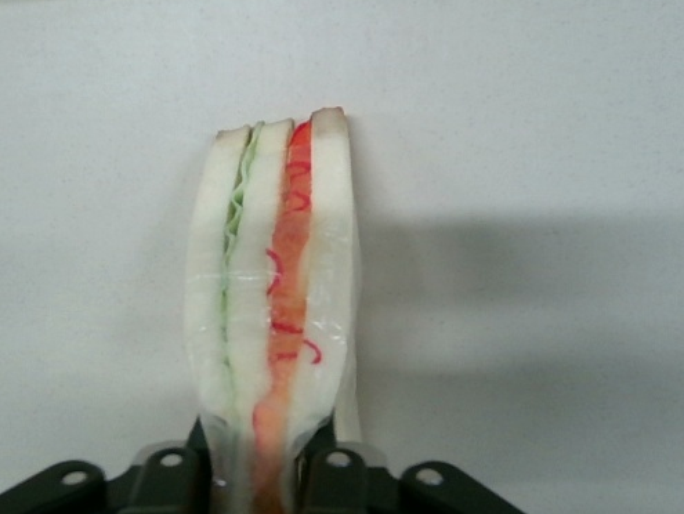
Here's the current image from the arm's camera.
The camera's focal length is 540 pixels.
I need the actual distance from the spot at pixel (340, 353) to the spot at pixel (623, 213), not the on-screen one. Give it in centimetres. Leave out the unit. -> 12
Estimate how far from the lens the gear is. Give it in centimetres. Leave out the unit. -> not visible
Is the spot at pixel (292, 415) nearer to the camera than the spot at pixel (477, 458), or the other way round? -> spot at pixel (292, 415)
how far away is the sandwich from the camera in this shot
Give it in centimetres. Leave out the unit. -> 14
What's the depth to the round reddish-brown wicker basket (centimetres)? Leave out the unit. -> no round reddish-brown wicker basket in this image
